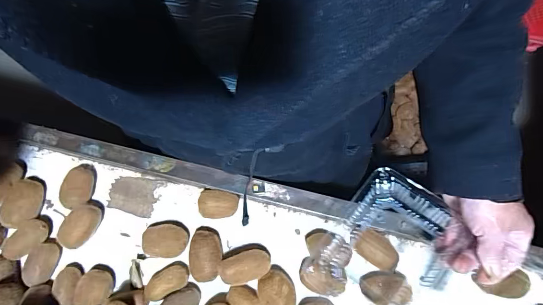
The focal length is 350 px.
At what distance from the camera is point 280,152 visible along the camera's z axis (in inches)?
16.64

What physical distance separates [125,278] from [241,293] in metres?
0.174

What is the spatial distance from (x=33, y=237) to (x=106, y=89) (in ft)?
1.149

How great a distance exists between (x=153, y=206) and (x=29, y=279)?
0.608ft

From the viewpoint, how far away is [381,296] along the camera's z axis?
0.458 meters

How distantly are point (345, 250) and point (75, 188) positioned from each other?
402mm

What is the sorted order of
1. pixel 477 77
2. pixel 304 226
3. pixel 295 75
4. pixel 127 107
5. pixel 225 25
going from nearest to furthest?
pixel 295 75
pixel 225 25
pixel 127 107
pixel 477 77
pixel 304 226

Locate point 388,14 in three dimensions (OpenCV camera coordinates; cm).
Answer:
(6.1, -7.2, 18.0)

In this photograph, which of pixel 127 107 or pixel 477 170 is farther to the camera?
pixel 477 170

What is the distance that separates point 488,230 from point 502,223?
0.016 m

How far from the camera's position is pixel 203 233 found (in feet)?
1.640

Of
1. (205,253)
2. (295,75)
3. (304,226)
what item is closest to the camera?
(295,75)

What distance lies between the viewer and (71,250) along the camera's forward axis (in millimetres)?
516

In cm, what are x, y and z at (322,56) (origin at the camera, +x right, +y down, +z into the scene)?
(3.0, -5.6, 20.2)

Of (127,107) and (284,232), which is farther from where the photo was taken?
(284,232)

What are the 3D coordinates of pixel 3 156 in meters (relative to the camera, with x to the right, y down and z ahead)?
(-0.425, 0.006, 0.554)

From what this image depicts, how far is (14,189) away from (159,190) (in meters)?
0.202

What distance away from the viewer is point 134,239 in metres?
0.526

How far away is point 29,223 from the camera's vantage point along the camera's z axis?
0.497m

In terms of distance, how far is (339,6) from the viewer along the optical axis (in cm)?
17.9

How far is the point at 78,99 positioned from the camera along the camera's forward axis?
28.4cm

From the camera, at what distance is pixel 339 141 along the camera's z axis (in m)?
0.484
